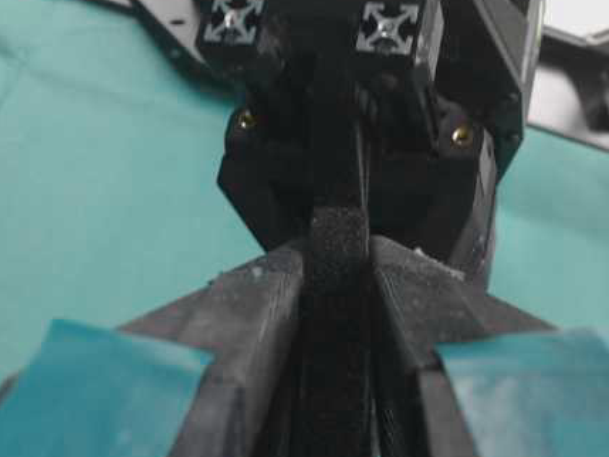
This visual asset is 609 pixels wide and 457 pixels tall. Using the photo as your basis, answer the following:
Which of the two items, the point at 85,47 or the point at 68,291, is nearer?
the point at 68,291

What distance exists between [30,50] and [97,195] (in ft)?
0.434

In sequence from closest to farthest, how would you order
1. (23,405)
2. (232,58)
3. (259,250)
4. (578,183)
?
(23,405) < (232,58) < (259,250) < (578,183)

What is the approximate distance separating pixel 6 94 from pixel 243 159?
0.357m

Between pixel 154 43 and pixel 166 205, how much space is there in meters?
0.157

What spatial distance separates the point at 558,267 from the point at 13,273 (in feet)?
1.098

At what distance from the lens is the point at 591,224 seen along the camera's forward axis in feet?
2.046

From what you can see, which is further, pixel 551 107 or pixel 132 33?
pixel 551 107

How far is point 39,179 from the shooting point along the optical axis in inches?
19.61

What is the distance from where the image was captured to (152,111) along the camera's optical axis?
0.569m

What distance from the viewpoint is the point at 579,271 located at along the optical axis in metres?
0.583

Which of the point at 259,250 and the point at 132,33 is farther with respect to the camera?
the point at 132,33

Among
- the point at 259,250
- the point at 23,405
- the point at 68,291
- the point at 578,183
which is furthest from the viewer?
the point at 578,183

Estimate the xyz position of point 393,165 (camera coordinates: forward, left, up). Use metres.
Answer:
(0.217, -0.022, 0.015)

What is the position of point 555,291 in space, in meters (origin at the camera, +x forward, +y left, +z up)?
(0.563, -0.157, -0.040)

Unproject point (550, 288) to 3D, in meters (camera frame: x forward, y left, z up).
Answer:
(0.563, -0.154, -0.038)

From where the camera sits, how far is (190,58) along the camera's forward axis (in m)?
0.597

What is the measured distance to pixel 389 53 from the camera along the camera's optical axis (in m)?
0.172

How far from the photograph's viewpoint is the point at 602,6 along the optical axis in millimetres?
894

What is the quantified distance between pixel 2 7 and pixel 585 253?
16.49 inches

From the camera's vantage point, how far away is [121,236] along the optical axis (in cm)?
48.7

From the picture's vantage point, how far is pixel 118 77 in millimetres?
582
